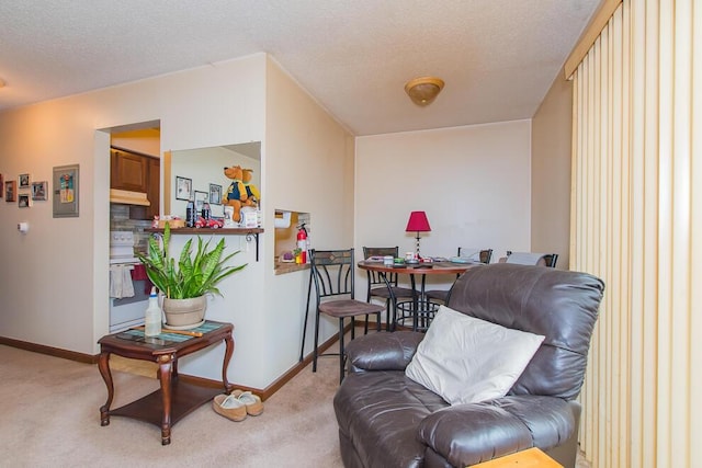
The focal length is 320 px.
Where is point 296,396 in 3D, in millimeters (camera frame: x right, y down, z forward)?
(-393, 1174, 2336)

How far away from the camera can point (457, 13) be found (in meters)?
1.87

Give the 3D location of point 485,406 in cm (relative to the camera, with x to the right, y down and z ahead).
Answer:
(45, 58, 109)

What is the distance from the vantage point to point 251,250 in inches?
91.9

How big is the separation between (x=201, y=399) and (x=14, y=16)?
2.60m

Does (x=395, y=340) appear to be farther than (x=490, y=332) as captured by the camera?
Yes

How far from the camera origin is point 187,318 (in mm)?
2143

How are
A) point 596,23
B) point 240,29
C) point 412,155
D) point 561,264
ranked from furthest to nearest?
point 412,155 → point 561,264 → point 240,29 → point 596,23

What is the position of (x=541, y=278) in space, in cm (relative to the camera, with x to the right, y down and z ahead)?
(85, 20, 144)

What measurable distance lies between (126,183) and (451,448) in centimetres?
415

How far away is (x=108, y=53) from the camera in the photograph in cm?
230

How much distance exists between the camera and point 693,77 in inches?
40.9

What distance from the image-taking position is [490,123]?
3.77 m

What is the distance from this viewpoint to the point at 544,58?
2.37 metres

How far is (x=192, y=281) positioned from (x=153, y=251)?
1.09 ft

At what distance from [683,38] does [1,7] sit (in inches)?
128

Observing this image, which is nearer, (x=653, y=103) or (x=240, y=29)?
(x=653, y=103)

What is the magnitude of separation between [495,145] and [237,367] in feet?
11.5

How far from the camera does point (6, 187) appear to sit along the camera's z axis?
3.35 meters

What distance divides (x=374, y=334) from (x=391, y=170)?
9.21ft

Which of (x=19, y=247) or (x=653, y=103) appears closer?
(x=653, y=103)

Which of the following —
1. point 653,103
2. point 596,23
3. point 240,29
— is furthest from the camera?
point 240,29

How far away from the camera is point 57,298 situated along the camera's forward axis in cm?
305
